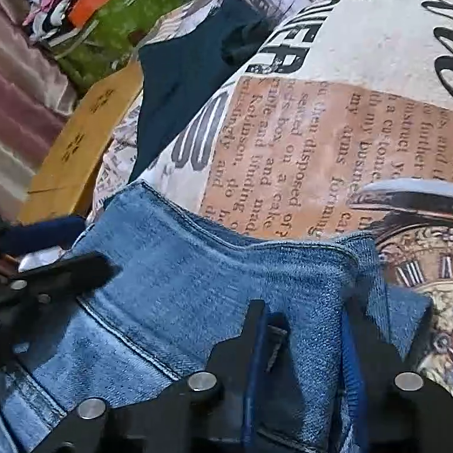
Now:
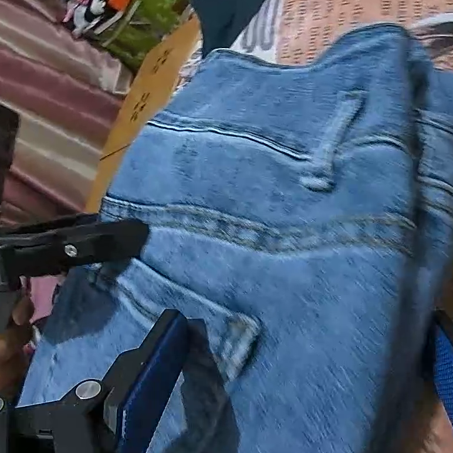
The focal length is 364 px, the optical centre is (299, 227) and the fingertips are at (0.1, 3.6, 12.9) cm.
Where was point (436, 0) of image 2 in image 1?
[403, 156]
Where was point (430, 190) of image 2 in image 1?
out of view
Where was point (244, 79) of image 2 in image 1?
[164, 246]
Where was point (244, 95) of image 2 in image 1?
[161, 279]
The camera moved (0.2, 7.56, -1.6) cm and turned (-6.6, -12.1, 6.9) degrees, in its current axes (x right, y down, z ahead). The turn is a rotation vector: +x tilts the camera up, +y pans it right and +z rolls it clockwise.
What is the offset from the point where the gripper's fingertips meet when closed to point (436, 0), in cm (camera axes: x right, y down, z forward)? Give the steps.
Same point in image 1: (403, 156)
Lens distortion: too large to triangulate
Estimated depth ~ 18.7 cm
Right of the camera ~ 8.7 cm
Down from the camera ~ -14.4 cm
Offset = (right, down, depth) - fingertips = (8.7, -14.4, 18.7) - (0.1, 3.6, 12.9) = (8.6, -18.0, 5.8) cm
Between the fingers? no
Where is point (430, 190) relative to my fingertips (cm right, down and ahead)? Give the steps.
Same point in image 1: out of view, so can't triangulate
Estimated depth ~ 11.2 cm
Right of the camera ~ 4.3 cm
Down from the camera ~ -1.2 cm
Offset = (right, down, depth) - fingertips = (4.3, -1.2, 11.2) - (0.1, 3.6, 12.9) = (4.2, -4.8, -1.7) cm
Between the fingers? no
